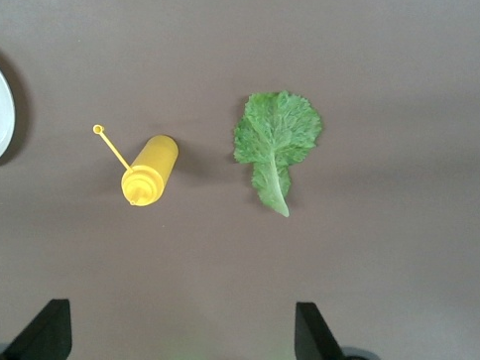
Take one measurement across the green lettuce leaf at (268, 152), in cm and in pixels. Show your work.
Physical size ≈ 13.8 cm
Opposite edges: (255, 188), (291, 95)
Size in the image = sqrt((291 - 255)^2 + (188 - 95)^2) = 100 px
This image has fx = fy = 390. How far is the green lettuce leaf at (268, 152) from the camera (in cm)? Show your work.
Distance from the camera = focal length * physical size / size in the image = 390 * 13.8 / 100 = 53.8 cm
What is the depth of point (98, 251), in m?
0.62
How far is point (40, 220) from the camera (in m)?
0.61
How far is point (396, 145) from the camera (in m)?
0.54
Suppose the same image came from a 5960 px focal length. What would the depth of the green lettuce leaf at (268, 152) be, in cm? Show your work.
Distance from the camera = focal length * physical size / size in the image = 5960 * 13.8 / 100 = 822.5 cm
